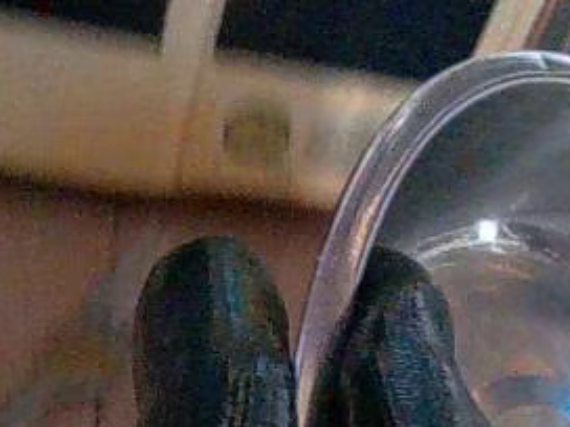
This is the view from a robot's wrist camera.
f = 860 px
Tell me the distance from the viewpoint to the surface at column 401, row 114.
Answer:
11.3 centimetres.
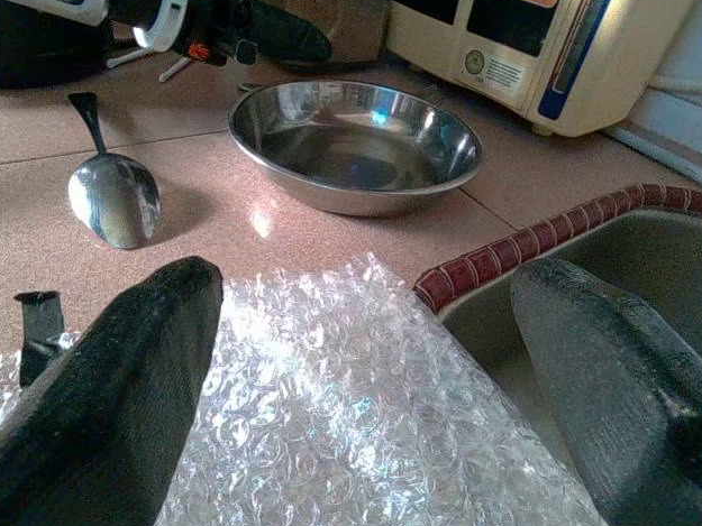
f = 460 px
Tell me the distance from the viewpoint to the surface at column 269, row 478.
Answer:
12.9 centimetres.
